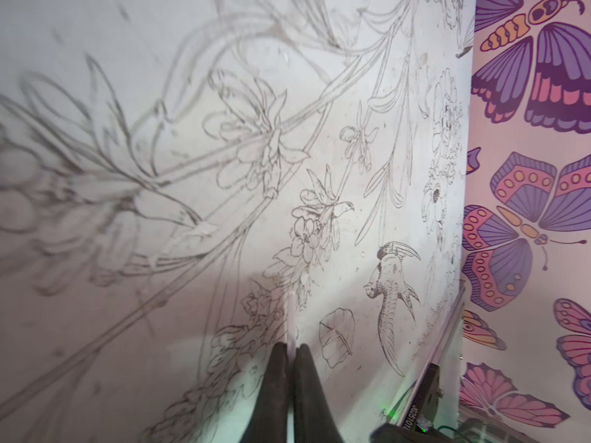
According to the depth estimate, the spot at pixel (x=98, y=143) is 6.0 centimetres from the camera.
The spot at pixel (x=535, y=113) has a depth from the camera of 36.1 centimetres.
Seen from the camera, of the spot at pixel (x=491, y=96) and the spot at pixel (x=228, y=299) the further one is the spot at pixel (x=491, y=96).
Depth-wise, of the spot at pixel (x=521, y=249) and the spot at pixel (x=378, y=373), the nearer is the spot at pixel (x=378, y=373).
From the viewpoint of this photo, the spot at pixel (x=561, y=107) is 34.3 centimetres away.
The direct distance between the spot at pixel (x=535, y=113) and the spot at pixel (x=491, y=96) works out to 6.1 centimetres.
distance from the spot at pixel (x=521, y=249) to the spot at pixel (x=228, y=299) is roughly 50.4 centimetres
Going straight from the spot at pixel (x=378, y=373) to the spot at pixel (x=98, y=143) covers 23.1 centimetres.
